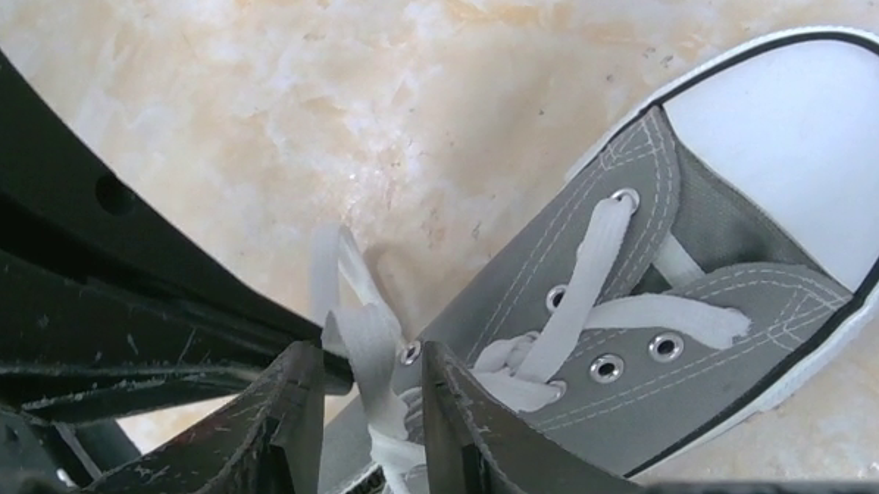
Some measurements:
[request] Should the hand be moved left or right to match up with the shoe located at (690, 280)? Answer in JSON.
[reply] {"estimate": "right"}
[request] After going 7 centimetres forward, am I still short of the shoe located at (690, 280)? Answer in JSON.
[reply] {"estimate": false}
